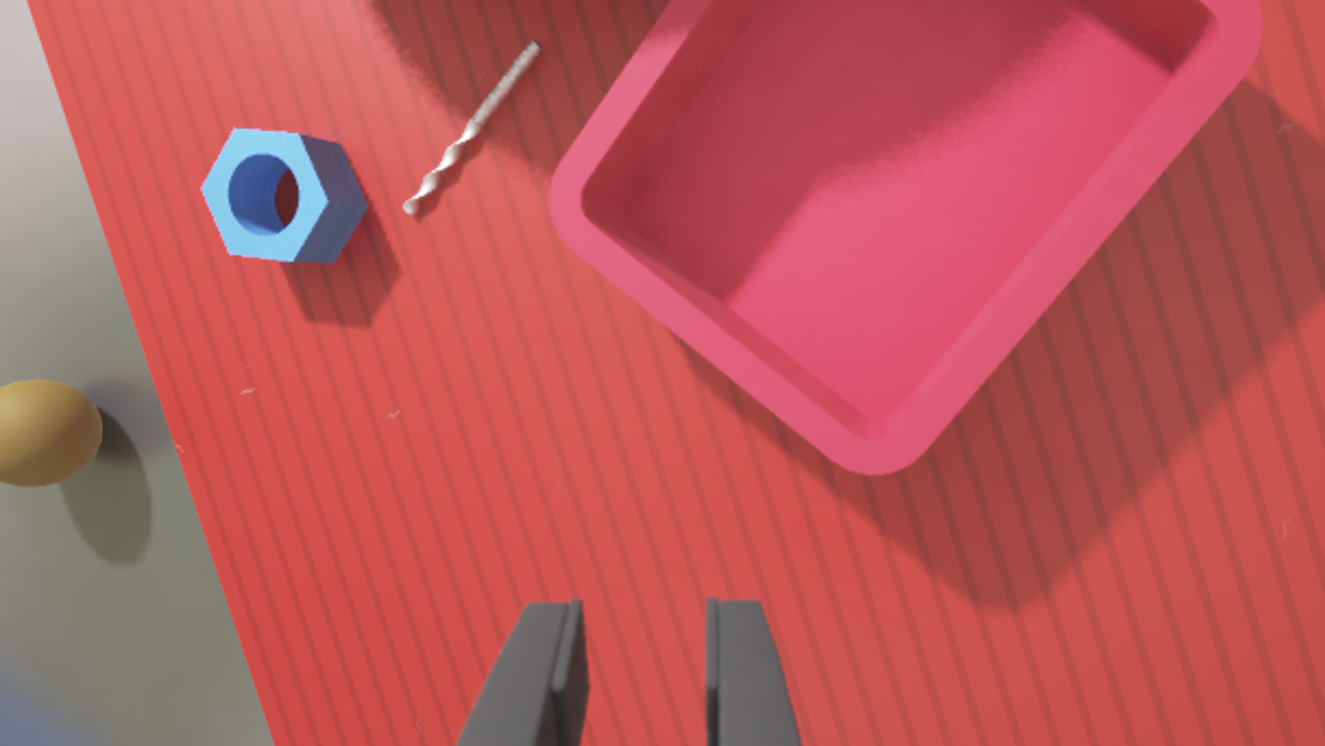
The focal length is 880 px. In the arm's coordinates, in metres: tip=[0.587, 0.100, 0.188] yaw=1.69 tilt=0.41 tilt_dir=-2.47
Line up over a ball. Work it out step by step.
Ball: pixel (33, 432)
Going straight down, the gripper lands at: (763, 480)
Error right in the picture ≈ -0.194 m
Error up in the picture ≈ 0.010 m
Picture right, in the arm's axes = (cos(yaw), sin(yaw)) = (cos(1.69), sin(1.69)) = (-0.119, 0.993)
Picture up, in the arm's axes = (-sin(yaw), cos(yaw)) = (-0.993, -0.119)
Move = error right × picture right + error up × picture up = -0.194 × (-0.119, 0.993) + 0.010 × (-0.993, -0.119) = (0.013, -0.194) m
Target = tip + move = (0.587, 0.100) + (0.013, -0.194) = (0.600, -0.094) m
Length of the move = √(0.013² + (-0.194)²) = 0.194 m
Lined up before moving (within 0.02 m)? 0.194 ≥ 0.02, so no
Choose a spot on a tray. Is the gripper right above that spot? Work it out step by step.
Tray: pixel (898, 123)
Going straight down, the gripper lands at: (763, 480)
Error right in the picture ≈ 0.033 m
Error up in the picture ≈ 0.087 m
Picture right, in the arm's axes = (cos(yaw), sin(yaw)) = (cos(1.69), sin(1.69)) = (-0.119, 0.993)
Picture up, in the arm's axes = (-sin(yaw), cos(yaw)) = (-0.993, -0.119)
Move = error right × picture right + error up × picture up = 0.033 × (-0.119, 0.993) + 0.087 × (-0.993, -0.119) = (-0.090, 0.022) m
Target = tip + move = (0.587, 0.100) + (-0.090, 0.022) = (0.497, 0.122) m
Length of the move = √((-0.090)² + 0.022²) = 0.093 m
Lined up (within 0.02 m)? 0.093 ≥ 0.02, so no
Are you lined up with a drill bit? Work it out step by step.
Drill bit: pixel (478, 121)
Going straight down, the gripper lands at: (763, 480)
Error right in the picture ≈ -0.073 m
Error up in the picture ≈ 0.091 m
Picture right, in the arm's axes = (cos(yaw), sin(yaw)) = (cos(1.69), sin(1.69)) = (-0.119, 0.993)
Picture up, in the arm's axes = (-sin(yaw), cos(yaw)) = (-0.993, -0.119)
Move = error right × picture right + error up × picture up = -0.073 × (-0.119, 0.993) + 0.091 × (-0.993, -0.119) = (-0.082, -0.083) m
Target = tip + move = (0.587, 0.100) + (-0.082, -0.083) = (0.505, 0.017) m
Length of the move = √((-0.082)² + (-0.083)²) = 0.117 m
Lined up (within 0.02 m)? 0.117 ≥ 0.02, so no
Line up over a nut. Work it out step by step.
Nut: pixel (256, 186)
Going straight down, the gripper lands at: (763, 480)
Error right in the picture ≈ -0.136 m
Error up in the picture ≈ 0.076 m
Picture right, in the arm's axes = (cos(yaw), sin(yaw)) = (cos(1.69), sin(1.69)) = (-0.119, 0.993)
Picture up, in the arm's axes = (-sin(yaw), cos(yaw)) = (-0.993, -0.119)
Move = error right × picture right + error up × picture up = -0.136 × (-0.119, 0.993) + 0.076 × (-0.993, -0.119) = (-0.059, -0.144) m
Target = tip + move = (0.587, 0.100) + (-0.059, -0.144) = (0.528, -0.044) m
Length of the move = √((-0.059)² + (-0.144)²) = 0.156 m
Lined up before moving (within 0.02 m)? 0.156 ≥ 0.02, so no
